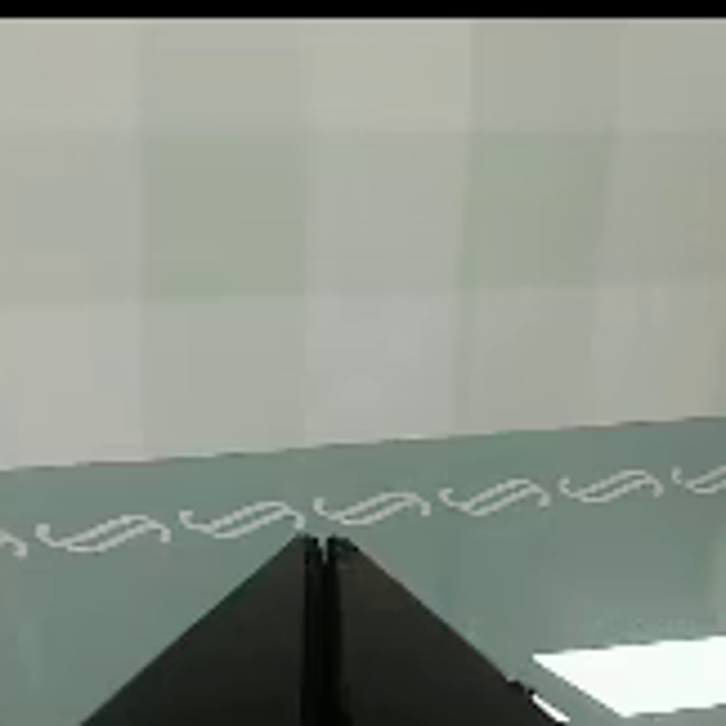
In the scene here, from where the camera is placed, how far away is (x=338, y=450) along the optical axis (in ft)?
0.915

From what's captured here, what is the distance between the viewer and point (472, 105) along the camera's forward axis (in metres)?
0.266

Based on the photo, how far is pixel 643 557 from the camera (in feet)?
1.033

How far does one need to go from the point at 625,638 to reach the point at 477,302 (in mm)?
117

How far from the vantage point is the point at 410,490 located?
0.945ft

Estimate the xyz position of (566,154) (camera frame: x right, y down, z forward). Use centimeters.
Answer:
(5.1, -5.3, 27.6)

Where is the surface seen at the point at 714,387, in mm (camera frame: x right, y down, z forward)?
(99, 7, 306)

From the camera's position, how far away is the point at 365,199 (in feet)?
0.867

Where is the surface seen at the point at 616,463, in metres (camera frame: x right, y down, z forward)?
(0.071, 0.028, 0.304)

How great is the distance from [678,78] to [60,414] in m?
0.176

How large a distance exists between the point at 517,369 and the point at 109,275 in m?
0.109

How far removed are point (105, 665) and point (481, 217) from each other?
151 mm

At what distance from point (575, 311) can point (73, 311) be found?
12.9cm

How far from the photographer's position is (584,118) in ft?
0.901

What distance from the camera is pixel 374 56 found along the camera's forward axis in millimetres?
256

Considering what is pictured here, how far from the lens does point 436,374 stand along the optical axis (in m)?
0.281

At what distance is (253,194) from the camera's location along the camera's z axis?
0.257 m

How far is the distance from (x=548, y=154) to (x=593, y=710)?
16.7 cm
